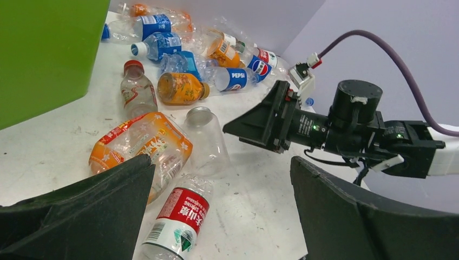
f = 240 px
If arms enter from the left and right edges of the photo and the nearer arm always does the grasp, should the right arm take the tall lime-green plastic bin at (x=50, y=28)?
no
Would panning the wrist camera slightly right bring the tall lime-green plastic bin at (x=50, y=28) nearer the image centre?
no
